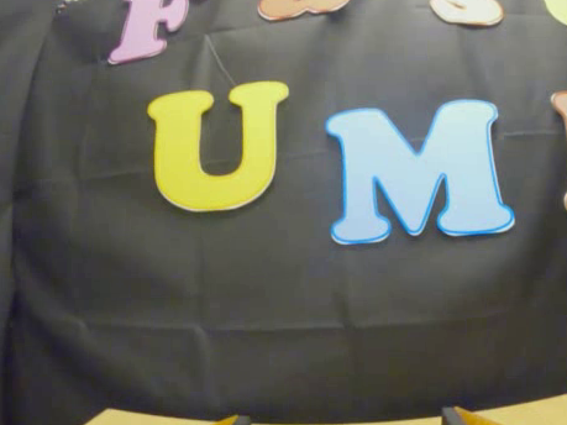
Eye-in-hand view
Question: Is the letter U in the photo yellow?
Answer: Yes, it's yellow.

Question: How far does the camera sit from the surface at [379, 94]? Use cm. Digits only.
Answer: 87.9

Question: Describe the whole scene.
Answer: Large colourful cutout letters are fixed to a creased black cloth backdrop. A yellow U and a light blue M are fully visible, while other letters are cut off along the top and right edges. A pale tan surface shows along the bottom edge.

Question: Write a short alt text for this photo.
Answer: Colourful cutout letters, including a yellow U and a blue M, on a wrinkled black cloth backdrop.

